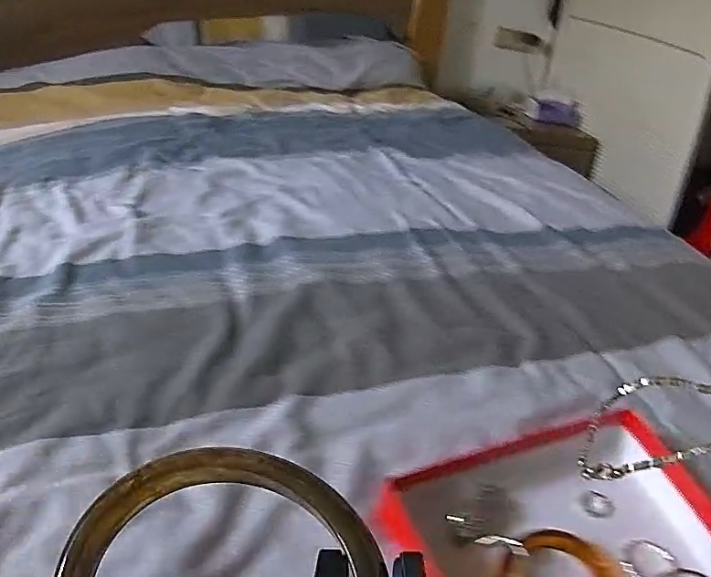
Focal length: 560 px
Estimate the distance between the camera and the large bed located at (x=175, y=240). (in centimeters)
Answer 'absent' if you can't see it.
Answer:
Close to 62.6 centimetres.
